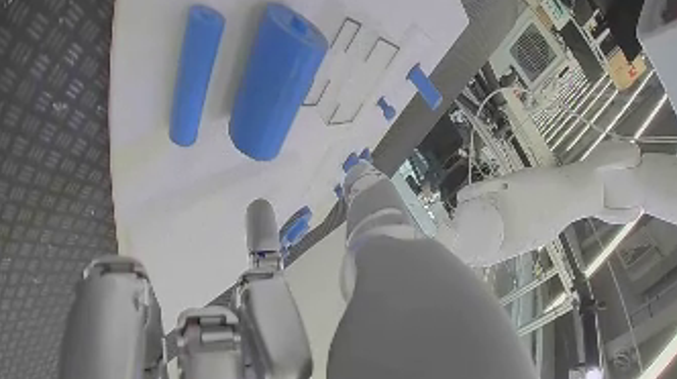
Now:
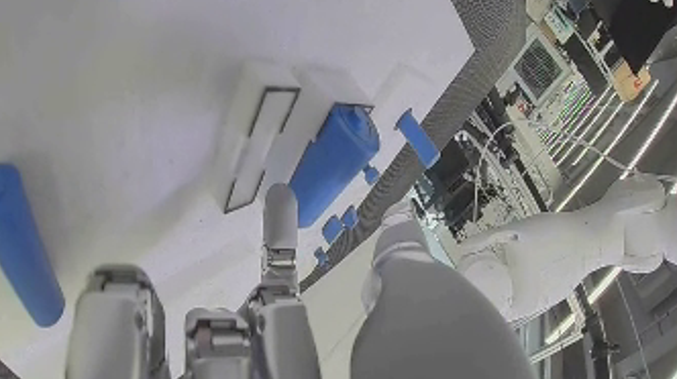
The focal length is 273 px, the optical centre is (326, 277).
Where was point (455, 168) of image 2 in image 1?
[451, 145]
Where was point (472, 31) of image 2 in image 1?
[466, 3]
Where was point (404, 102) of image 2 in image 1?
[415, 56]
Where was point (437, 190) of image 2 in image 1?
[432, 167]
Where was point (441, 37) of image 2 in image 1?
[443, 6]
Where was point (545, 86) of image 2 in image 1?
[540, 71]
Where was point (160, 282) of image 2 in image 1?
[234, 162]
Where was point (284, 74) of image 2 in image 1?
[350, 11]
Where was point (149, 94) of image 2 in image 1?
[281, 0]
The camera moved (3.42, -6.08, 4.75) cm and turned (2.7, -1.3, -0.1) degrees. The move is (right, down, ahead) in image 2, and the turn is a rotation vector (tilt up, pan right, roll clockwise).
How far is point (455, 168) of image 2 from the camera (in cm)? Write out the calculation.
Match in image 1: (451, 145)
Lens distortion: too large to triangulate
Depth by eye: about 153.7 cm
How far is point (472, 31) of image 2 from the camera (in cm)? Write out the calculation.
Match in image 1: (466, 3)
Lens distortion: too large to triangulate
Depth by eye: about 19.9 cm
